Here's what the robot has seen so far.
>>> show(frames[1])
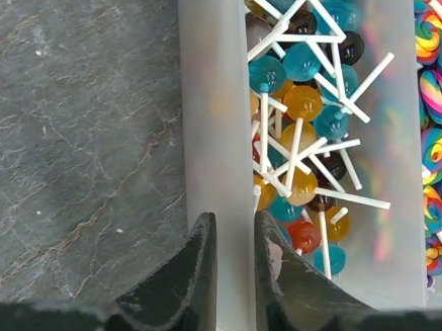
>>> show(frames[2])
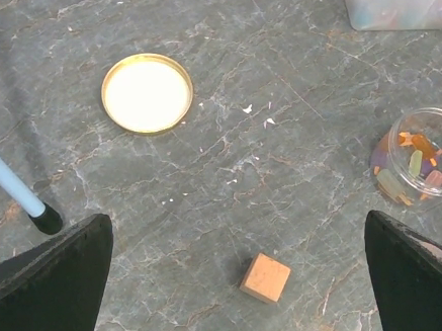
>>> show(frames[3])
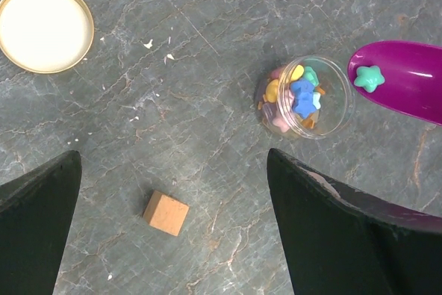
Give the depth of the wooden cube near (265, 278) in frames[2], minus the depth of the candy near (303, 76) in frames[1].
192 millimetres
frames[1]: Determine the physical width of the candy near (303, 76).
12 millimetres
